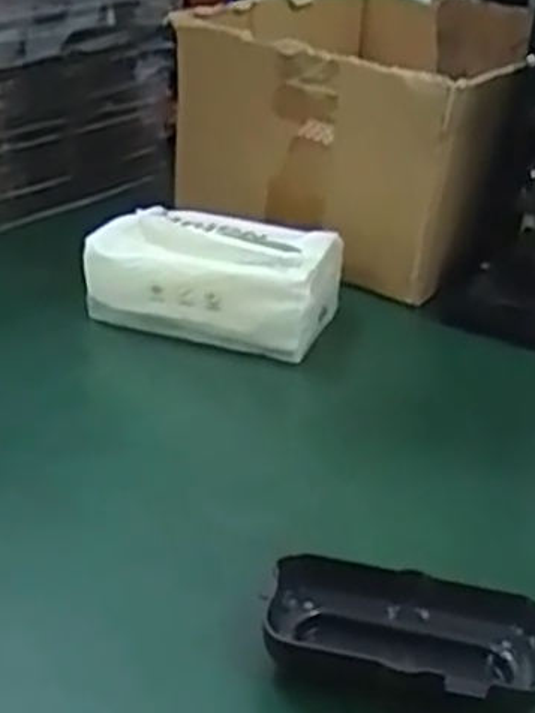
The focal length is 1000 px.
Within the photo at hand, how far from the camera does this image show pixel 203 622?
0.408 m

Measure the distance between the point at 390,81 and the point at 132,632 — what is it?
0.389 metres

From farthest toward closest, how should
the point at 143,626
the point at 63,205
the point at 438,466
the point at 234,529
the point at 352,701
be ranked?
the point at 63,205 > the point at 438,466 > the point at 234,529 > the point at 143,626 > the point at 352,701

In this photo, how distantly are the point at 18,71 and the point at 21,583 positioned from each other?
0.417 m

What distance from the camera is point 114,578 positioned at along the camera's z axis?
424 mm

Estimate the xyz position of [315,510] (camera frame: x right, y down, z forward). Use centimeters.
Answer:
(2.3, 7.4, 47.6)

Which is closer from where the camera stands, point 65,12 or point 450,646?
point 450,646

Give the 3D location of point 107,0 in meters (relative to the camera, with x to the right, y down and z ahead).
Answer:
(-0.120, -0.265, 0.771)

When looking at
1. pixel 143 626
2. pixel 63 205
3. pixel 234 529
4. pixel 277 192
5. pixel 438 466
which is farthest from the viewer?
pixel 63 205

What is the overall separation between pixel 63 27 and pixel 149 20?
4.22 inches

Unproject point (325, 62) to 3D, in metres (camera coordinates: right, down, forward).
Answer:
(0.037, -0.187, 0.652)

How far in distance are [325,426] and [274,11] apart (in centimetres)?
40.6

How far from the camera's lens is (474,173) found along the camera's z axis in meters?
0.665

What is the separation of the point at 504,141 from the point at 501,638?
0.385m

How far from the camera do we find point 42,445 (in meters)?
0.499

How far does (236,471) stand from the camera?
49.6 cm

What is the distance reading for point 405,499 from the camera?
49.6 cm

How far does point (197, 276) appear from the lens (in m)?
0.588

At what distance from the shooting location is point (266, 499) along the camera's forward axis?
48.0 centimetres

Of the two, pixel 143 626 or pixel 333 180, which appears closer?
pixel 143 626

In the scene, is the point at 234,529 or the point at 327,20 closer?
the point at 234,529

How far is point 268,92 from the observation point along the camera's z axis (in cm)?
67.2

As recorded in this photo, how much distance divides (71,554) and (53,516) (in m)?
0.029
